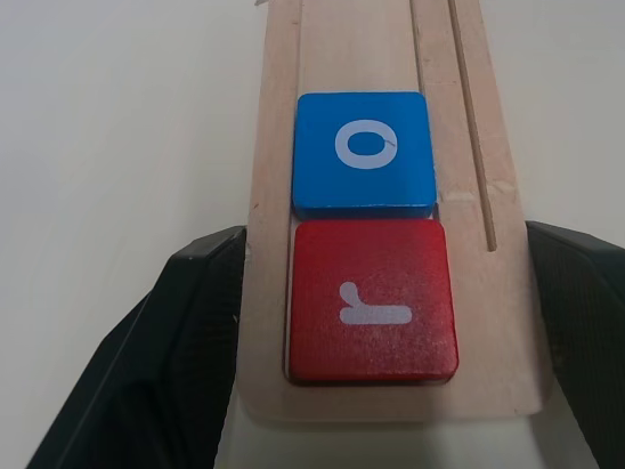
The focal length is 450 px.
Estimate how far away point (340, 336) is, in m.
0.075
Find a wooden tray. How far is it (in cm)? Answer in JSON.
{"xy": [374, 6], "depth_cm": 11.9}
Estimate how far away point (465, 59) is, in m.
0.109
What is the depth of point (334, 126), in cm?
9.3
